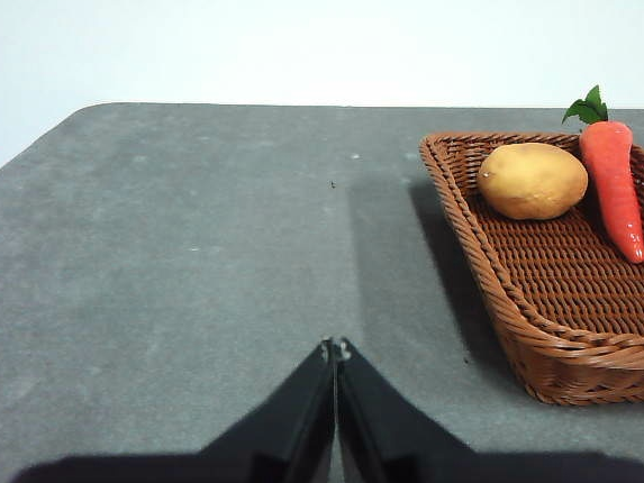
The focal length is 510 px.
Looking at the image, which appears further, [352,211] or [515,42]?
[515,42]

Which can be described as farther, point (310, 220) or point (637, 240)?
point (310, 220)

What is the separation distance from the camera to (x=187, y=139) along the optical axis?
603 mm

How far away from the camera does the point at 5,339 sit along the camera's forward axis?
0.996 ft

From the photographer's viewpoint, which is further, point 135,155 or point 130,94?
point 130,94

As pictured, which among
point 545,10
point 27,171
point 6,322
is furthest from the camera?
point 545,10

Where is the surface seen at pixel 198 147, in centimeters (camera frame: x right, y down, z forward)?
(-13.9, -10.6, 58.3)

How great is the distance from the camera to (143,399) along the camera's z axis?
26.6cm

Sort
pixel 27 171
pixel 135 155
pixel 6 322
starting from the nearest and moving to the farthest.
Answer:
pixel 6 322, pixel 27 171, pixel 135 155

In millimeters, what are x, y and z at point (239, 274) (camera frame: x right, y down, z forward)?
(-58, 24, 363)

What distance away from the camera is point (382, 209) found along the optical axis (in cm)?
45.2

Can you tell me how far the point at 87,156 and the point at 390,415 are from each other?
542mm

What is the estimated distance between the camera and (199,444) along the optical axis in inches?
9.59

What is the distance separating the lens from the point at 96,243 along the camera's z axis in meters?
0.396

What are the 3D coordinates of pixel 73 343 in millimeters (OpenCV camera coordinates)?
(-144, 59, 301)

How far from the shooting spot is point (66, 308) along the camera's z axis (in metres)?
0.329

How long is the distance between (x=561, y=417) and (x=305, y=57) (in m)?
0.573

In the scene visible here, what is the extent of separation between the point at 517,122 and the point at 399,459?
68.6cm

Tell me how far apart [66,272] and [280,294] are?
152 mm

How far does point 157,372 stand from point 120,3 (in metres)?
0.560

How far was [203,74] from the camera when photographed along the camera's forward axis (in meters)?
0.706

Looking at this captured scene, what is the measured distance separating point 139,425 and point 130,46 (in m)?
0.581

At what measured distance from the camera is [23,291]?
34.4 centimetres
